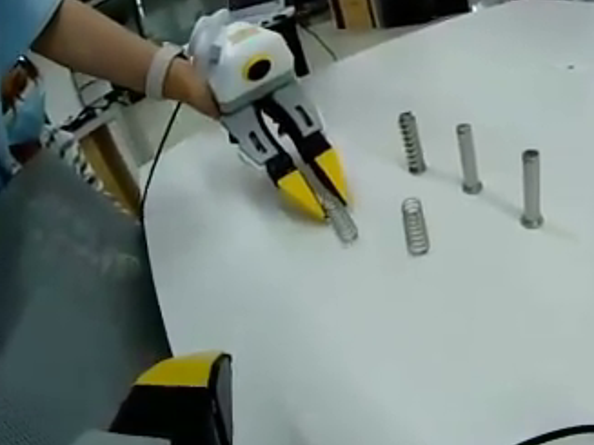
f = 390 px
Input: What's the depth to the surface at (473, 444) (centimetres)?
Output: about 15 centimetres
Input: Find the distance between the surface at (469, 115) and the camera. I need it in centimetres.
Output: about 39 centimetres
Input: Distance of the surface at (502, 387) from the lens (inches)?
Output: about 6 inches
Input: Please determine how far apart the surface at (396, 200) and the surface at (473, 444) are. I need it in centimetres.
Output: about 21 centimetres
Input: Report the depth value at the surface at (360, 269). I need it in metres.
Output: about 0.27 metres
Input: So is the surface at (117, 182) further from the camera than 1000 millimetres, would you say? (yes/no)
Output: yes
